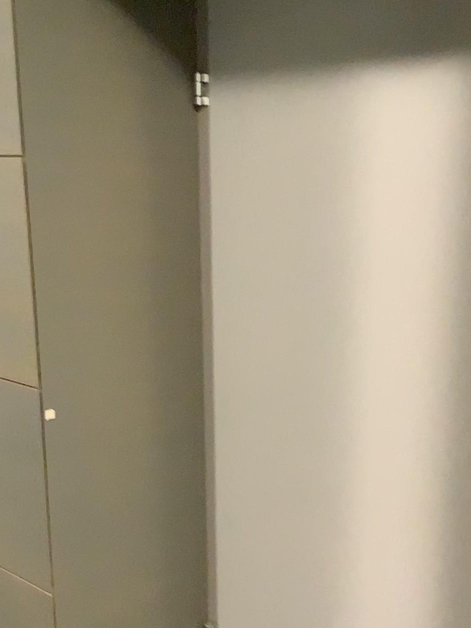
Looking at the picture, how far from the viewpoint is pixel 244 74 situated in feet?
6.20

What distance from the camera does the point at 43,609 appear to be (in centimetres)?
194

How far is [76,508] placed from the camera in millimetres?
1919

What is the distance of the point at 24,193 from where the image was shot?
5.66ft

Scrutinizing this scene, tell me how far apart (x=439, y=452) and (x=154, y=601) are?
92 centimetres

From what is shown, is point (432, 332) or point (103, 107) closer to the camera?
point (432, 332)

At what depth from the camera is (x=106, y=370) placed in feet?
6.21

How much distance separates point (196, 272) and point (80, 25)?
0.65 m

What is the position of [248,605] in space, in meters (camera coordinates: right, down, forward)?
(0.04, 0.80, 2.17)

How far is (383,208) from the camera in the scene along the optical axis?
5.60 ft

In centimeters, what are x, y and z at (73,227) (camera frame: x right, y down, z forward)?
(-37, -19, 180)

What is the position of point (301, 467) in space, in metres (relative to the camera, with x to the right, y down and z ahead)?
(0.16, 0.38, 1.97)

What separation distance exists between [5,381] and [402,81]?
111 centimetres

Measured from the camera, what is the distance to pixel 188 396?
210 cm

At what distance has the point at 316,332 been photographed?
1.87m

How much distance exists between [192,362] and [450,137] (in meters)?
0.89

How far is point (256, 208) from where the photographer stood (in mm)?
1930

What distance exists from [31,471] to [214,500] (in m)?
0.55

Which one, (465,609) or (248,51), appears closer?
(465,609)

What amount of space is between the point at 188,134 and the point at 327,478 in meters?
0.91
